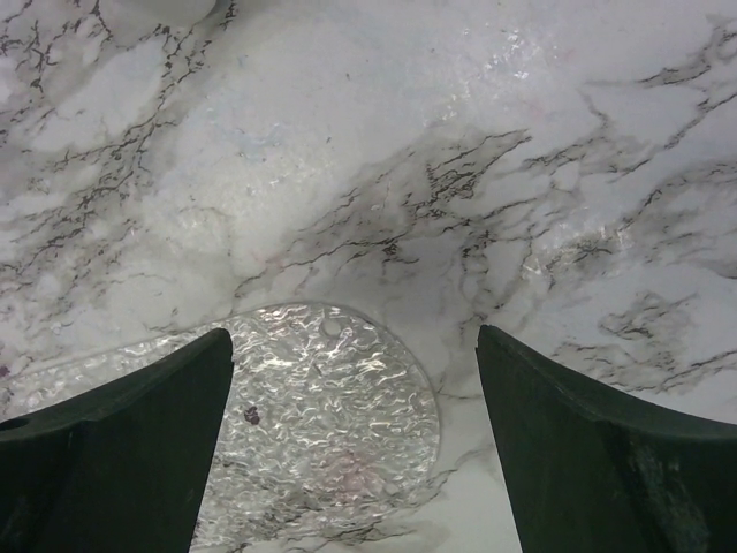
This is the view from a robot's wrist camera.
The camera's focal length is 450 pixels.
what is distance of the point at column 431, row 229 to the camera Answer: 179 mm
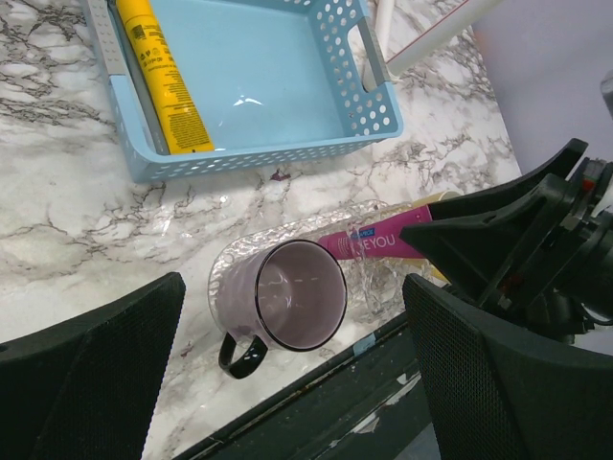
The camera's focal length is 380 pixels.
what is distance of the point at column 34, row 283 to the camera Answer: 274 mm
